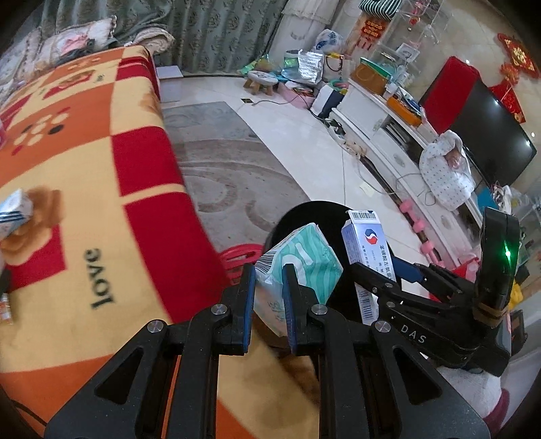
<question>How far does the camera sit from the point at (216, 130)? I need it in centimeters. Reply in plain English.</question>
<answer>Relative to the camera, the point at (216, 130) sits at a depth of 90.3 cm.</answer>
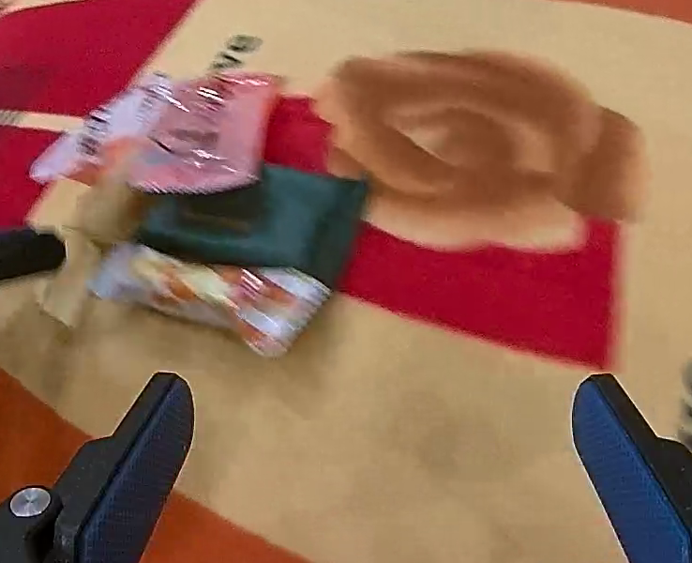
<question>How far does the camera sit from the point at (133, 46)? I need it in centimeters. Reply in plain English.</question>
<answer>Relative to the camera, the point at (133, 46) sits at a depth of 25.1 cm.</answer>
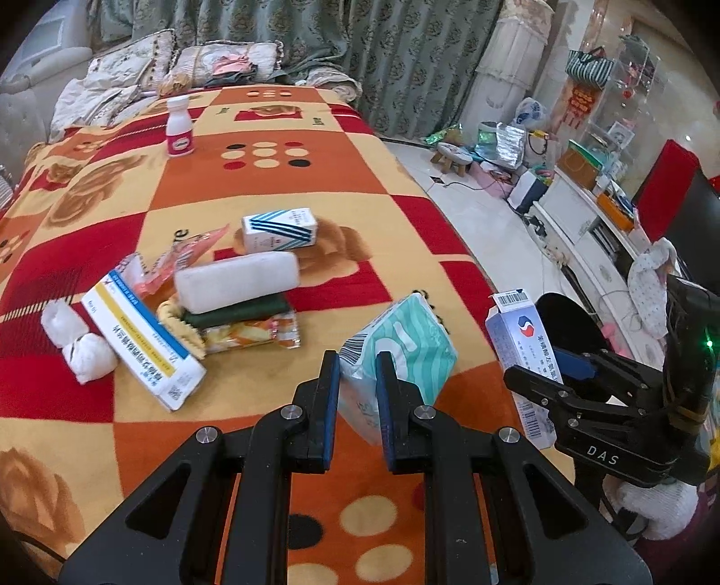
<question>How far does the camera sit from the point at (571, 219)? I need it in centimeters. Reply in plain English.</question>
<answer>Relative to the camera, the point at (571, 219) sits at a depth of 102.5 cm.</answer>
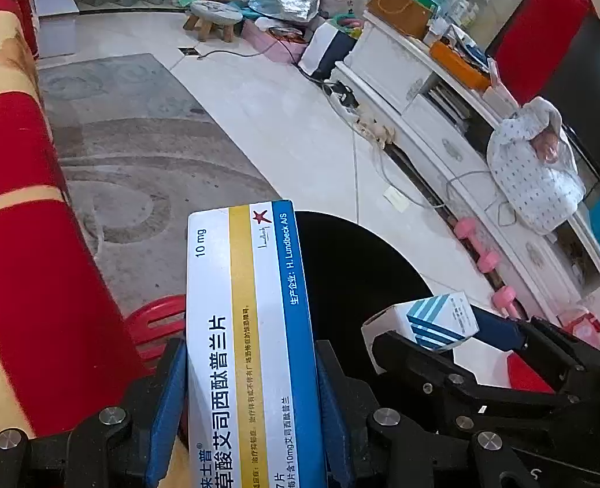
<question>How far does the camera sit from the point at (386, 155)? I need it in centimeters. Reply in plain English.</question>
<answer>Relative to the camera, the point at (386, 155) sits at a depth of 124.4 cm.</answer>
